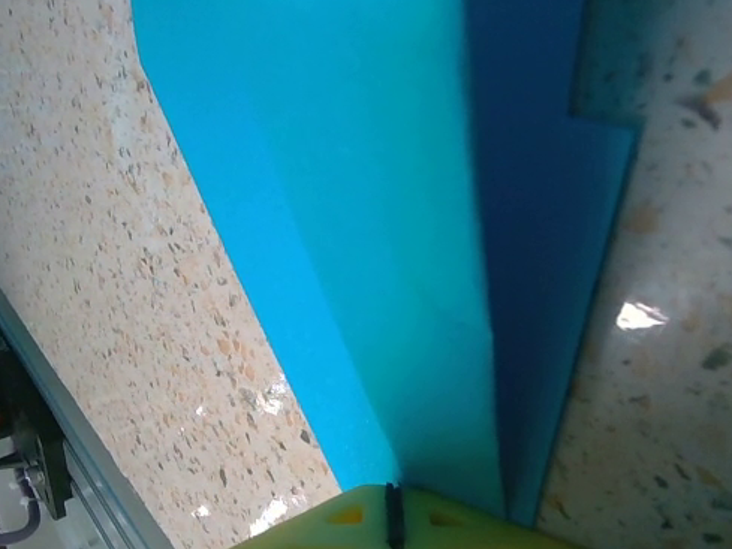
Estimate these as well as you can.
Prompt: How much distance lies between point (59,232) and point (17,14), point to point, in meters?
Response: 0.068 meters or so.

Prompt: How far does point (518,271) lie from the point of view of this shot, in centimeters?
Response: 6.4 centimeters, roughly.

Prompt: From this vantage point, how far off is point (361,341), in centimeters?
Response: Its depth is about 8.7 centimeters.

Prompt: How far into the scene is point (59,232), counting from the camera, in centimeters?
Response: Estimated at 20.8 centimeters.

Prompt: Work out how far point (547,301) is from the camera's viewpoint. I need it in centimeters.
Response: The depth is 6.3 centimeters.

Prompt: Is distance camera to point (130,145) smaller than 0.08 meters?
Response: Nope

